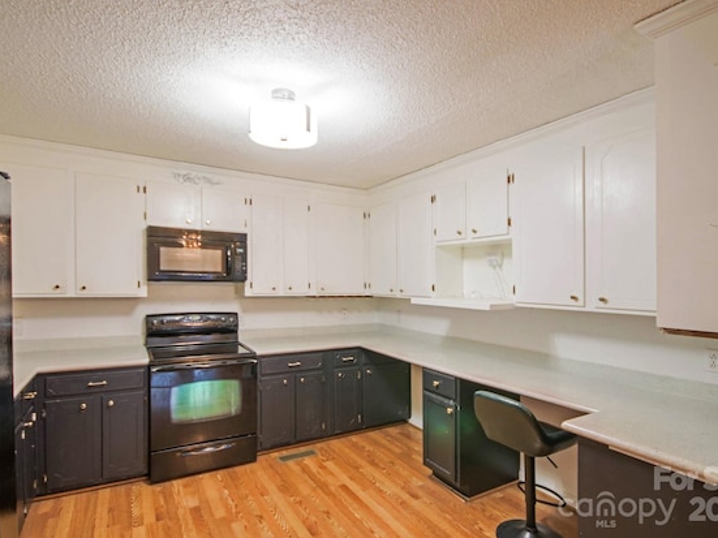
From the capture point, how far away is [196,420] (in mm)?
3114

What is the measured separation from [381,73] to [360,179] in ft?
6.69

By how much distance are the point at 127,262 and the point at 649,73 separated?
3531 mm

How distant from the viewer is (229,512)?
2.59m

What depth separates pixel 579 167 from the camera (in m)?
2.29

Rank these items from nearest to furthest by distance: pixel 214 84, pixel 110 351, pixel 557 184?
pixel 214 84 → pixel 557 184 → pixel 110 351

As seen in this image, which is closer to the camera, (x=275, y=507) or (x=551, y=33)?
(x=551, y=33)

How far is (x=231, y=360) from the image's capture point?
3.24 meters

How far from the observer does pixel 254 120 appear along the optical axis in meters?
2.04

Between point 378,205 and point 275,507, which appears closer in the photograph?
point 275,507

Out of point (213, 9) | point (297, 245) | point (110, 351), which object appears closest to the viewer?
point (213, 9)

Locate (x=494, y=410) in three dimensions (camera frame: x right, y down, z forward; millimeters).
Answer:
(710, 742, 2156)

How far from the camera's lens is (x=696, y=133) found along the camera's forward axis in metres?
1.43

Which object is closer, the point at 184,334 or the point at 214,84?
the point at 214,84

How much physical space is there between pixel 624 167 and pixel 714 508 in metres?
1.51

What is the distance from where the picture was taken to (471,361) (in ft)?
9.88

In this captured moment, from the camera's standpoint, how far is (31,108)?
239cm

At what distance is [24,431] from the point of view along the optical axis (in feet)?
8.11

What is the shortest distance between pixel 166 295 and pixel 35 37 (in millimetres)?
2314

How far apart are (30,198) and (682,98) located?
3.77m

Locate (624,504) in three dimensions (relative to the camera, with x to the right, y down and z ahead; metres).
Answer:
(1.04, 0.92, 1.59)

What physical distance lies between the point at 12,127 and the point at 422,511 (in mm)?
3532

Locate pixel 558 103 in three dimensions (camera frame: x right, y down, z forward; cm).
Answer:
(108, -90, 221)
